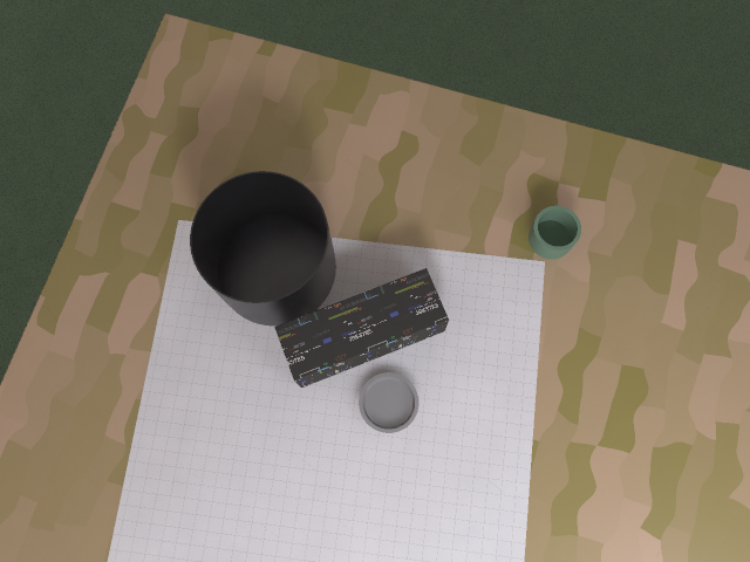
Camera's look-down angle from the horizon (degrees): 75 deg
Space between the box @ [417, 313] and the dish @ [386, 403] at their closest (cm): 1.9 cm
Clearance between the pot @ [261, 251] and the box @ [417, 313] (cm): 1.1 cm
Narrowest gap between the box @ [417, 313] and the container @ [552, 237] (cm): 13.2 cm
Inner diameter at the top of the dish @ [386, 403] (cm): 5.8 cm
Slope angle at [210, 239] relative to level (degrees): 90 deg
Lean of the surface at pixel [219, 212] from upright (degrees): 0 deg
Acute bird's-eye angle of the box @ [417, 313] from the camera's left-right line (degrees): 22 deg
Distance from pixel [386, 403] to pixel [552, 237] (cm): 27.5 cm
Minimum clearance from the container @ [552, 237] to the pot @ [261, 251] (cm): 22.6 cm
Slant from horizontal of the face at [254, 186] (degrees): 90 deg
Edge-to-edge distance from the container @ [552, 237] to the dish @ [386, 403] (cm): 21.2 cm
